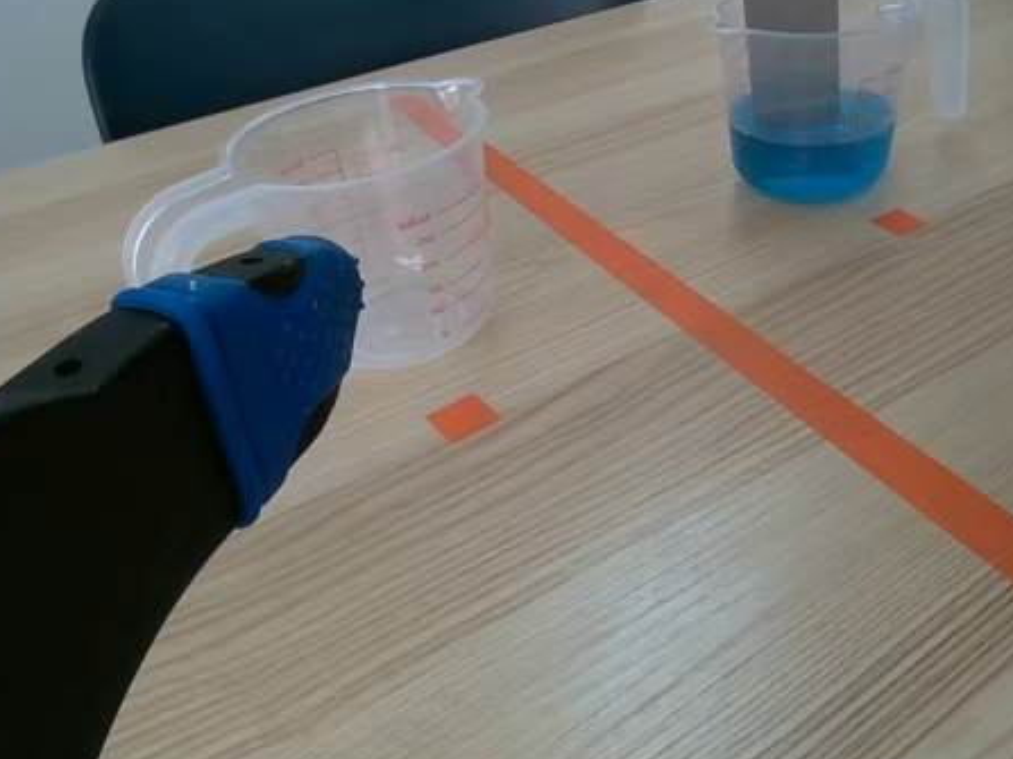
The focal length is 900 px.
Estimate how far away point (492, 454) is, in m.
0.297
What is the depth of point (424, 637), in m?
0.238
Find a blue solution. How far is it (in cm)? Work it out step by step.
Pixel: (819, 152)
Edge pixels: (732, 155), (892, 144)
Span in pixels = sqrt((892 - 732)^2 + (155 - 144)^2) = 160 px
Real span: about 7.5 cm
Depth = focal length * real span / span in pixels = 900 * 7.5 / 160 = 42.2 cm
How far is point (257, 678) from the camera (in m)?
0.231
